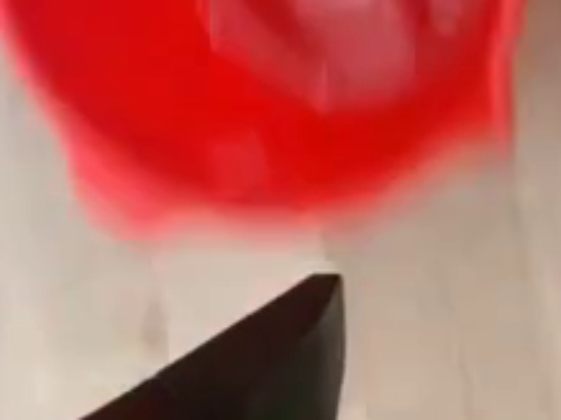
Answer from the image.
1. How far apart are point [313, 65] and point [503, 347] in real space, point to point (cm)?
7.6
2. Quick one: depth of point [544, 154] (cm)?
16.5
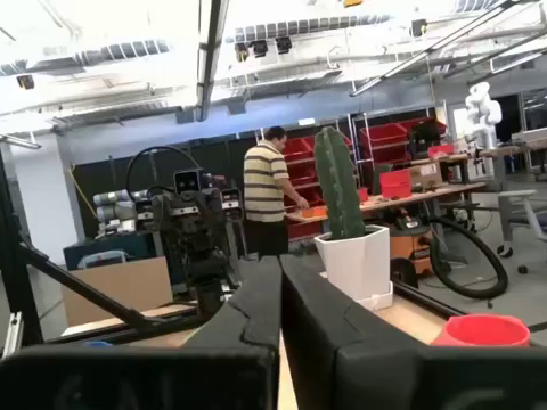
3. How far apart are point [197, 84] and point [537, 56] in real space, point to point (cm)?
451.7
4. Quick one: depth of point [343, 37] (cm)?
451.2
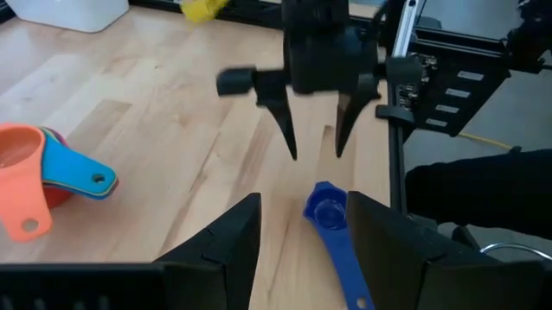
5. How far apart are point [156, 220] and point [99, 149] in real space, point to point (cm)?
13.7
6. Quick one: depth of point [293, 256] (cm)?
28.5
